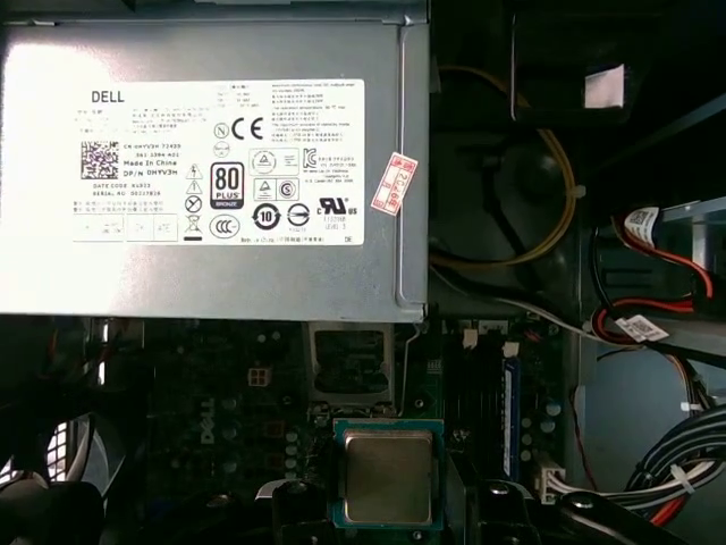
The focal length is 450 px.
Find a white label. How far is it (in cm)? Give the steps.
Pixel: (195, 164)
Edges: (76, 162), (363, 162)
Apparent size = 363 − 76 = 287 px
True size ≈ 7.5 cm
Distance from the camera = focal length × true size / apparent size = 450 × 7.5 / 287 = 11.8 cm
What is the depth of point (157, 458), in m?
0.256
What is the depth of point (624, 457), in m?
0.263
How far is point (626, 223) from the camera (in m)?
0.200
